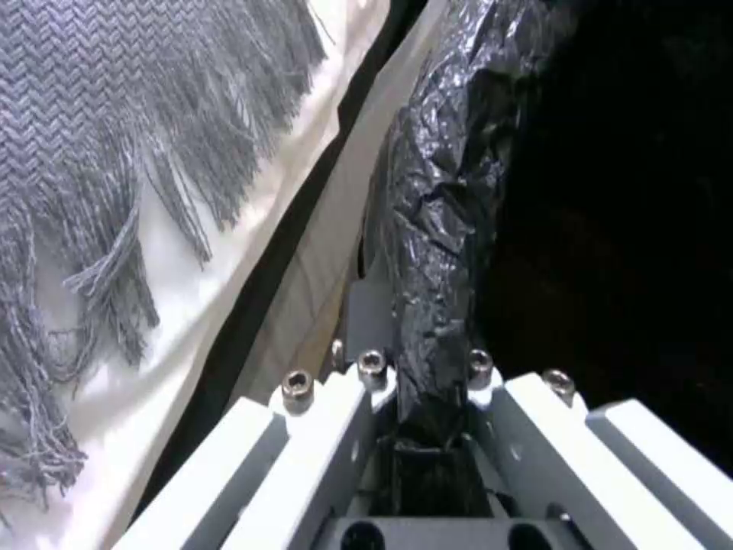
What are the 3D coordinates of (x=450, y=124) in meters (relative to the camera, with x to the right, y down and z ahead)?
(0.024, -0.032, 0.106)

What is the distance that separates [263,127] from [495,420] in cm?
31.1

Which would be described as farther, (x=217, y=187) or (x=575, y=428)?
(x=217, y=187)

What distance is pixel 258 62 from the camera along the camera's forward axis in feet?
1.07

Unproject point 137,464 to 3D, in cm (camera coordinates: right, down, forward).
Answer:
(-15.9, 9.9, 25.8)

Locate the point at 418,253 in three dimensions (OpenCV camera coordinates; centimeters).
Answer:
(1.4, -0.4, 9.9)

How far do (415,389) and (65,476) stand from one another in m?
0.23

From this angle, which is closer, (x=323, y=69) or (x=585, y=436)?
(x=585, y=436)

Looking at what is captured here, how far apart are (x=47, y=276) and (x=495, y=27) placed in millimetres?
236

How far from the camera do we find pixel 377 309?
110 millimetres

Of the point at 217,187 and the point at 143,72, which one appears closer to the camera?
the point at 143,72

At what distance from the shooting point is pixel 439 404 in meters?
0.09

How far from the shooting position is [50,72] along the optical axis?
19.5cm

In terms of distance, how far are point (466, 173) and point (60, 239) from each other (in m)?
0.22

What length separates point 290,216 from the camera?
0.51 meters

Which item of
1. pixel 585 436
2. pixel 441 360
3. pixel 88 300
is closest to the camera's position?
pixel 585 436

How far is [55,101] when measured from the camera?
198mm

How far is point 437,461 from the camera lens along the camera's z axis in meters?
0.09

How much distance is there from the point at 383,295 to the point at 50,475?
219mm

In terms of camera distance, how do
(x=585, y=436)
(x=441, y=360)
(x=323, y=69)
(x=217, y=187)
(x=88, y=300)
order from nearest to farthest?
(x=585, y=436) < (x=441, y=360) < (x=88, y=300) < (x=217, y=187) < (x=323, y=69)

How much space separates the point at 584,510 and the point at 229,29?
0.33m

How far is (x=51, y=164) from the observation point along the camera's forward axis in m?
0.20

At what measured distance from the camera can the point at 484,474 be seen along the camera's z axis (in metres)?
0.09
